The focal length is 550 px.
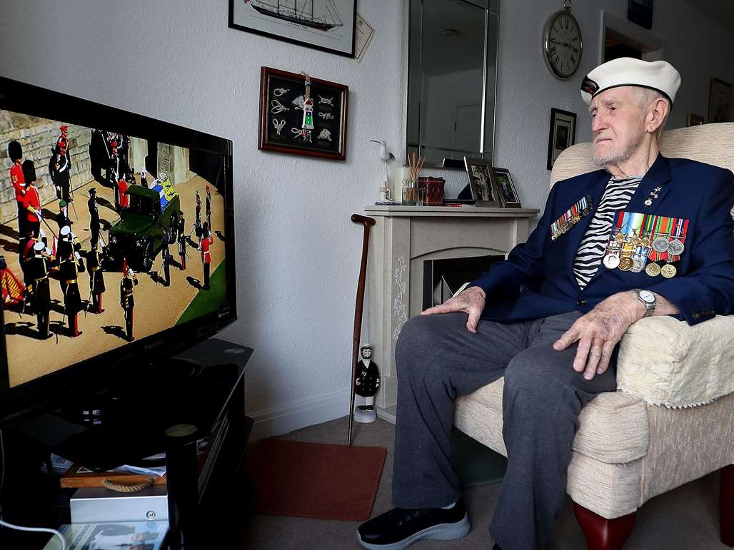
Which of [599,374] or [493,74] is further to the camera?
[493,74]

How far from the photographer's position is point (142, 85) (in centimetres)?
160

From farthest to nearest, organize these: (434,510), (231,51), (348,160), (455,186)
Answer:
(455,186), (348,160), (231,51), (434,510)

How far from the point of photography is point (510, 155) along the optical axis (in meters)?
2.74

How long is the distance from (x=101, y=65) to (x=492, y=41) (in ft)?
5.73

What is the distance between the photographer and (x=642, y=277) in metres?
1.30

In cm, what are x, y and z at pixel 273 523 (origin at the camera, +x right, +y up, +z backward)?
(-24, -65, -144)

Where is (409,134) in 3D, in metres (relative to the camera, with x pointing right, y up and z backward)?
(0.18, 0.58, -2.26)

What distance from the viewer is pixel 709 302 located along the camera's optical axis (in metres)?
1.12

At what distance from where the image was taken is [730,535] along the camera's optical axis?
4.44 ft

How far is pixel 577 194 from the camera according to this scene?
5.05 ft

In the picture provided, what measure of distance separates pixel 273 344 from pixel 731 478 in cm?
142

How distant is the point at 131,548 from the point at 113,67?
4.10 feet

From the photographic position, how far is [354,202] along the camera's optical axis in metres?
2.14

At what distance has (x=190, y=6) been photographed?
1.67m

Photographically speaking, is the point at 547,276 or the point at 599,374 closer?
the point at 599,374

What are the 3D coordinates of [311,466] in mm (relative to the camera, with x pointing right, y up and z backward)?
(-176, -613, -1761)

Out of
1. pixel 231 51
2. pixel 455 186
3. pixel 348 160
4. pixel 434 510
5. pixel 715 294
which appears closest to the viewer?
pixel 715 294

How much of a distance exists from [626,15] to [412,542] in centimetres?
333

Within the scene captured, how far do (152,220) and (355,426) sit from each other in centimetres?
130

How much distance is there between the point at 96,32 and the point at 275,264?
88 centimetres

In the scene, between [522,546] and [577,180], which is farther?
[577,180]

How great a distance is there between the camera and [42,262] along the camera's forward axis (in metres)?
0.83
